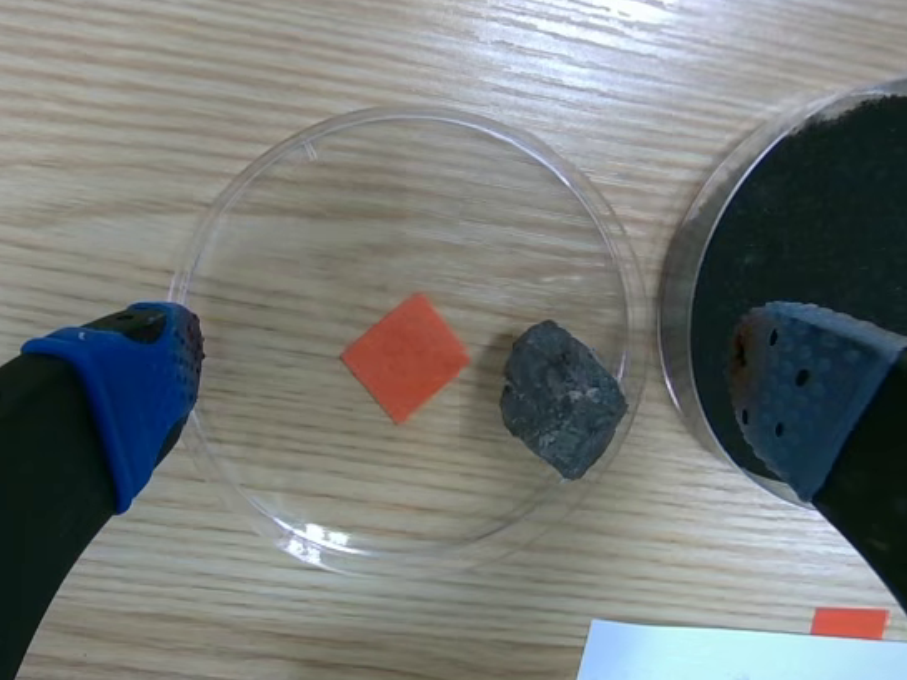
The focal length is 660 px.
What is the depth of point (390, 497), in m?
0.143
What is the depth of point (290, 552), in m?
0.142
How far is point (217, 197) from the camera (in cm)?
12.6
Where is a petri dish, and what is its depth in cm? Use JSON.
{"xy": [381, 206], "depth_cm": 13.0}
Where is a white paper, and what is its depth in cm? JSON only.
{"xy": [663, 674], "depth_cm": 16.1}
